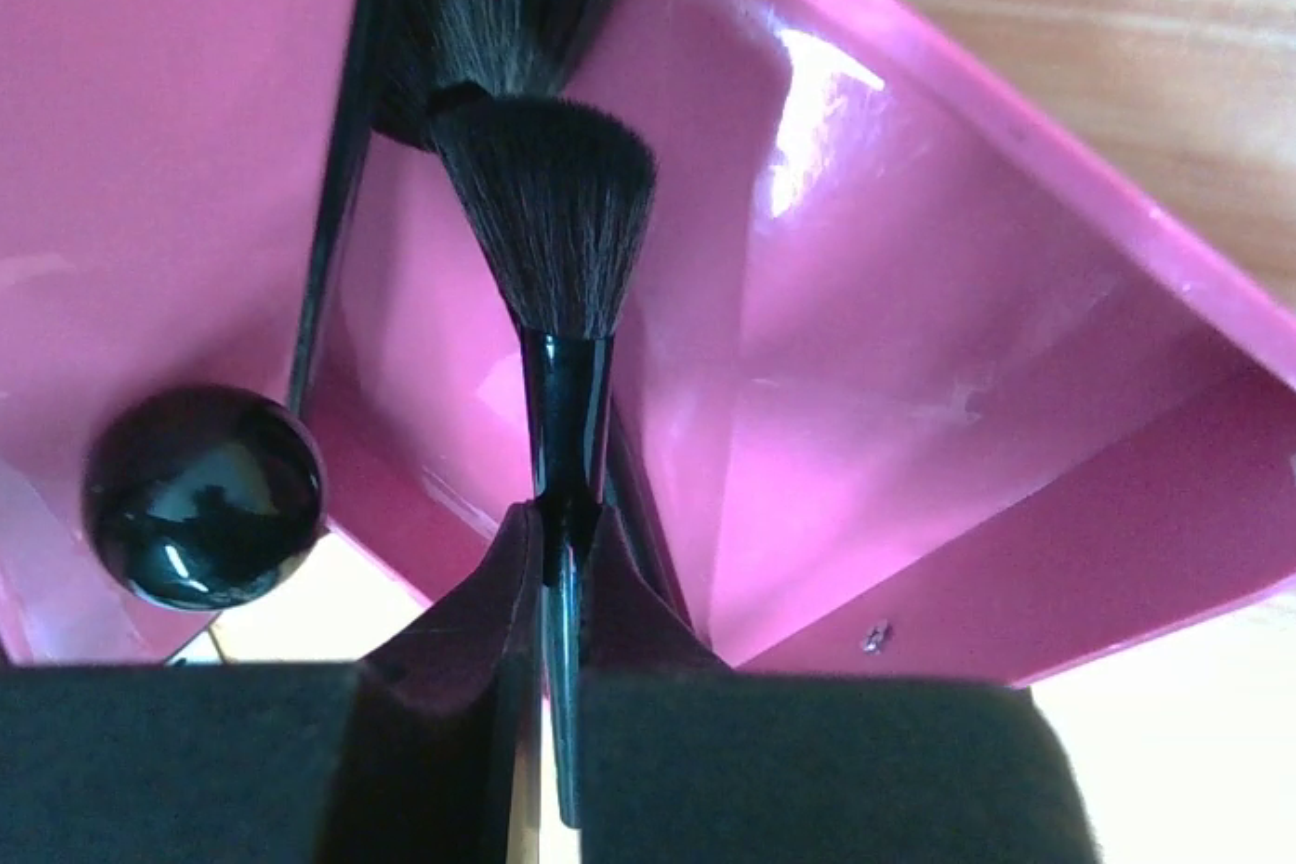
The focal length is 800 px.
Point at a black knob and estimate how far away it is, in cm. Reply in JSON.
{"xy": [201, 474], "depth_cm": 11.3}
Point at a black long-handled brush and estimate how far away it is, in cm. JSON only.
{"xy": [547, 162], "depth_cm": 10.3}
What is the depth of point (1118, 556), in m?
0.116
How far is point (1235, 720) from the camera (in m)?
0.144
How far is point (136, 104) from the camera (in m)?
0.085
